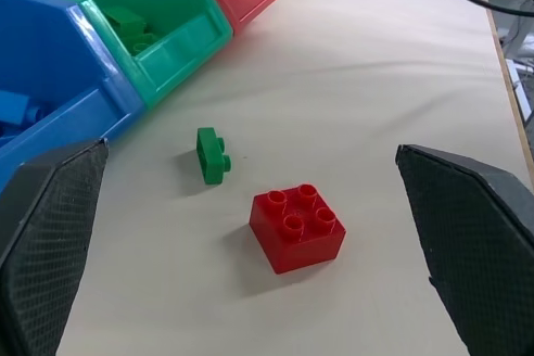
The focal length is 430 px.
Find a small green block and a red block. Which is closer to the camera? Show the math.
Small green block: at (216, 164), depth ~ 22.3 cm
Red block: at (293, 224), depth ~ 18.5 cm
Depths: 18.5 < 22.3
Closer to the camera: red block
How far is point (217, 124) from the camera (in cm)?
27.4
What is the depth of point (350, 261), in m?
0.19
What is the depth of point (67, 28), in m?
0.21
